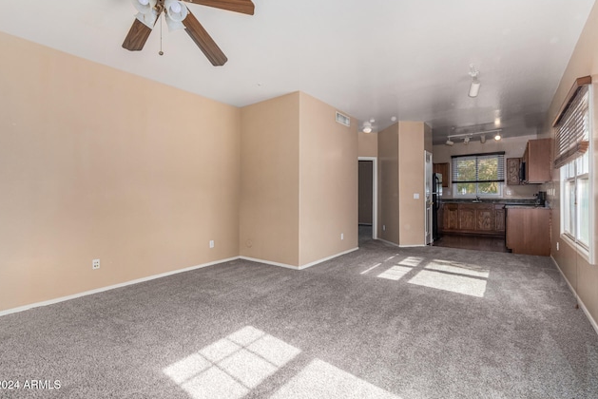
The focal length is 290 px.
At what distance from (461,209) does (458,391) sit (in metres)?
7.75

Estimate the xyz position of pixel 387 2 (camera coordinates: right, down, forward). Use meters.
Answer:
(0.73, -1.64, 2.38)

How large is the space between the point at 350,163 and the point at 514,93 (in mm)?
2840

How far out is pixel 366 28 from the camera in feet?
9.06

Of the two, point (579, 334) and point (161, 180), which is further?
point (161, 180)

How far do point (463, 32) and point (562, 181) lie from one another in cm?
281

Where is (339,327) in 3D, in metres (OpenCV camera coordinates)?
(0.35, 1.10, 2.47)

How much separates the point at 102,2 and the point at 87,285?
296cm

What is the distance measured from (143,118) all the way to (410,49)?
347cm

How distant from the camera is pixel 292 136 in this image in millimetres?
4489

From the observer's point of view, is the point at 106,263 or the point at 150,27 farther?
the point at 106,263

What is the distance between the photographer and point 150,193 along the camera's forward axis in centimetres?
398

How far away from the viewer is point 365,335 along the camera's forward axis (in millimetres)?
2319

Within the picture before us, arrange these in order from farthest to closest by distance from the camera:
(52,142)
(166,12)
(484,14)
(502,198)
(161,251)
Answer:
(502,198)
(161,251)
(52,142)
(484,14)
(166,12)

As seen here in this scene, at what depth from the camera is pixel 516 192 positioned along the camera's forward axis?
26.3ft

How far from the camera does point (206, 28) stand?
8.95 feet

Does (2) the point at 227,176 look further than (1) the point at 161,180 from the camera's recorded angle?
Yes

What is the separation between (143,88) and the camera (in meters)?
3.88

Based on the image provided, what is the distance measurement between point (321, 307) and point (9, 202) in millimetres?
3298

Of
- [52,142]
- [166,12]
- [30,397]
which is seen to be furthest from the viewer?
[52,142]

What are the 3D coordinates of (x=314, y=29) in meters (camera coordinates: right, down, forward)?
(0.15, -1.64, 2.78)

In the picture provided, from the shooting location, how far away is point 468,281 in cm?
374

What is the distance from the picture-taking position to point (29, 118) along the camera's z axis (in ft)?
9.72
